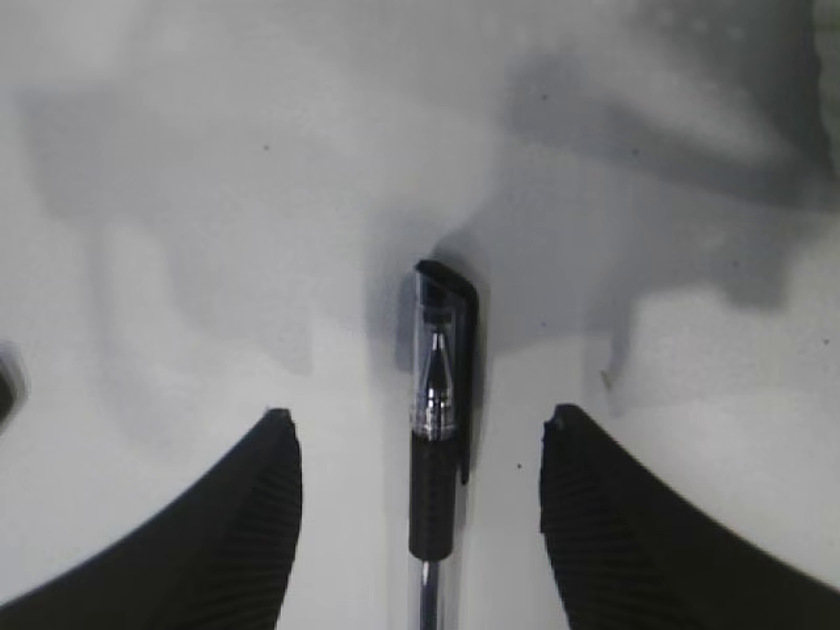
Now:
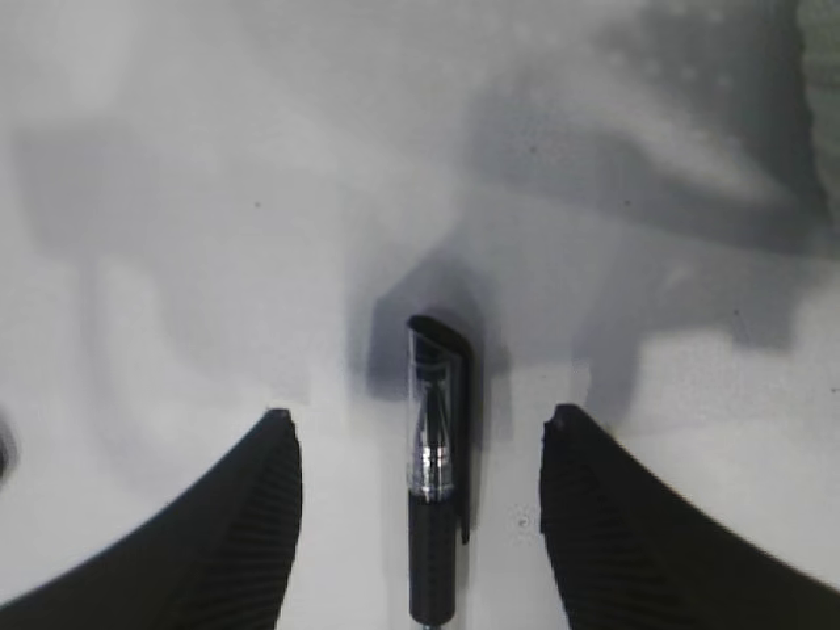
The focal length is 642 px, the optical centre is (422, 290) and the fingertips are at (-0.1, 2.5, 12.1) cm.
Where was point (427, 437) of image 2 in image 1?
[431, 379]
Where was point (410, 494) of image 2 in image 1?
[413, 433]
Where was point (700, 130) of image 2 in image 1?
[707, 81]
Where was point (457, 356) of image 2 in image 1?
[463, 301]
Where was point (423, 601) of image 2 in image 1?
[422, 539]
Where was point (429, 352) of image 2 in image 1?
[436, 296]
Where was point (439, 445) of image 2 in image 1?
[442, 387]
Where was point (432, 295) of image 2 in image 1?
[440, 241]
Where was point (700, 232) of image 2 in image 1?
[703, 185]
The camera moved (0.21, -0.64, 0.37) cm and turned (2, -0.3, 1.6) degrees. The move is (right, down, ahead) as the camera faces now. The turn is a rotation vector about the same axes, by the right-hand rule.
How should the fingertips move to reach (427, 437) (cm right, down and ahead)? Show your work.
In image 1: (431, 379)
Lens distortion: small
Without the rotation = (431, 379) rotated by (-2, 0.3, -1.6) degrees = (437, 402)
Parallax in y = 402 - 437 = -35 px
Pixels from centre = 402 - 290 = 112 px
Depth = (focal length × move down - pixels from centre × move ahead) / parallax = (642 × (-0.64) - 112 × 0.37) / (-35) = (-410.88 - 41.44) / (-35) = -452.32 / (-35) = 12.9 cm
Right of the camera = (x - centre x) × depth / focal length = (427 - 422) × 12.9 / 642 = 0.1 cm
Down from the camera = (y - centre y) × depth / focal length = (437 - 290) × 12.9 / 642 = 3.0 cm
Offset = (right, down, depth) - fingertips = (0.1, 3.0, 12.9) - (-0.1, 2.5, 12.1) = (0.2, 0.5, 0.8) cm
Is that point where the fingertips would close? maybe
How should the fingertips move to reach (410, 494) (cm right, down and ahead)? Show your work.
In image 1: (413, 433)
Lens distortion: small
Without the rotation = (413, 433) rotated by (-2, 0.3, -1.6) degrees = (421, 457)
Parallax in y = 457 - 494 = -37 px
Pixels from centre = 457 - 290 = 167 px
Depth = (focal length × move down - pixels from centre × move ahead) / parallax = (642 × (-0.64) - 167 × 0.37) / (-37) = (-410.88 - 61.79) / (-37) = -472.67 / (-37) = 12.8 cm
Right of the camera = (x - centre x) × depth / focal length = (410 - 422) × 12.8 / 642 = -0.2 cm
Down from the camera = (y - centre y) × depth / focal length = (494 - 290) × 12.8 / 642 = 4.1 cm
Offset = (right, down, depth) - fingertips = (-0.2, 4.1, 12.8) - (-0.1, 2.5, 12.1) = (-0.1, 1.6, 0.7) cm
Is that point where the fingertips would close? maybe
